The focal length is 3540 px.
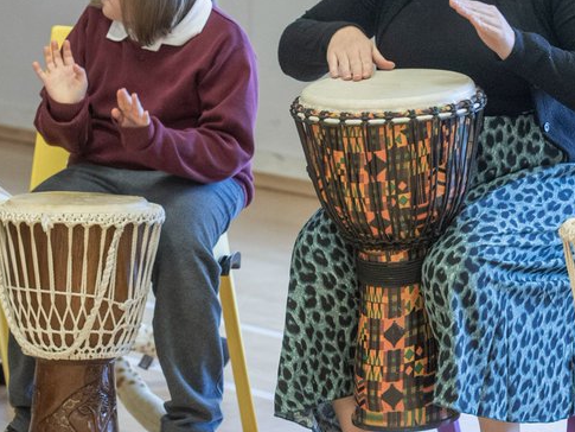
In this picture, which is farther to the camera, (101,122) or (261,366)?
(261,366)

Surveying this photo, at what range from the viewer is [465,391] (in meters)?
5.48

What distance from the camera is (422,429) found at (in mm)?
5622

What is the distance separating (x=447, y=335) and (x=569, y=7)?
0.65 m

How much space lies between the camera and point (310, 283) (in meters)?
5.78

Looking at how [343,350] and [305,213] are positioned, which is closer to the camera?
[343,350]

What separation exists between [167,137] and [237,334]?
599mm

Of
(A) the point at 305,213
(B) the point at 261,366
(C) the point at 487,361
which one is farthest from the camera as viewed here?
(A) the point at 305,213

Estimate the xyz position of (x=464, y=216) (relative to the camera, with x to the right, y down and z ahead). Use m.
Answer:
(0.28, 0.00, 5.62)

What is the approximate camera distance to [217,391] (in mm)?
6193

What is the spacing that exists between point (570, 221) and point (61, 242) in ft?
3.53

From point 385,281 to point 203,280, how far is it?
58 cm

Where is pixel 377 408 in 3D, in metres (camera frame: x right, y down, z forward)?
(0.14, 0.31, 5.61)

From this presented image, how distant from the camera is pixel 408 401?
5591mm

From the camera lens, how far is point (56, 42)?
657cm

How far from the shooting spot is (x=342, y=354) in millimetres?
5784

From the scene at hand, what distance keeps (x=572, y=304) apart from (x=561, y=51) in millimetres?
450

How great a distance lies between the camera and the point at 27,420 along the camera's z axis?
639 cm

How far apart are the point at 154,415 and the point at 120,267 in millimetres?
840

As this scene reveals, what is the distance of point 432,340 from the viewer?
5.61 m

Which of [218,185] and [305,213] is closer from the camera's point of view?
[218,185]

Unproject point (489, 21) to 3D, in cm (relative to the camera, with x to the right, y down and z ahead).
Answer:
(31, -30, 544)

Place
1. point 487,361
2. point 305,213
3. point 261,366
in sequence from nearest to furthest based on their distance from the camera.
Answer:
point 487,361, point 261,366, point 305,213
